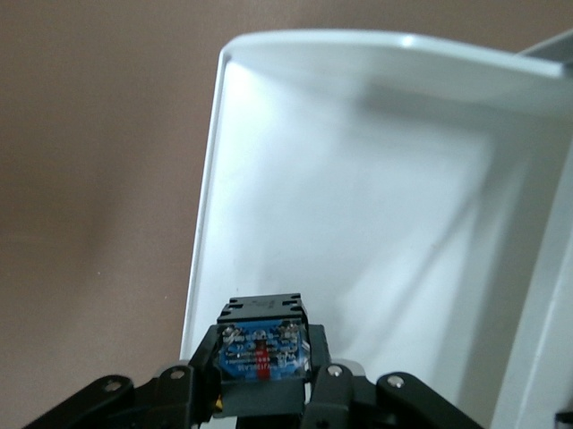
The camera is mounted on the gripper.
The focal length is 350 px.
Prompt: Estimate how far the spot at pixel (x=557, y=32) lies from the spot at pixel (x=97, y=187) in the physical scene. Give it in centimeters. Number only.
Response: 37.0

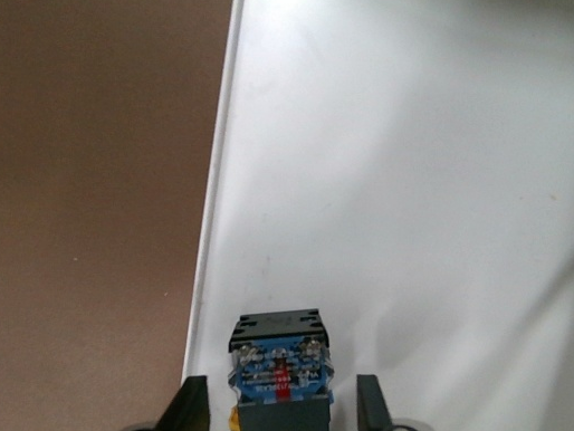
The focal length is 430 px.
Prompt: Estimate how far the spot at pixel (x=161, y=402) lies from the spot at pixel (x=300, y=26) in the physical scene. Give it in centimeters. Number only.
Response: 22.9

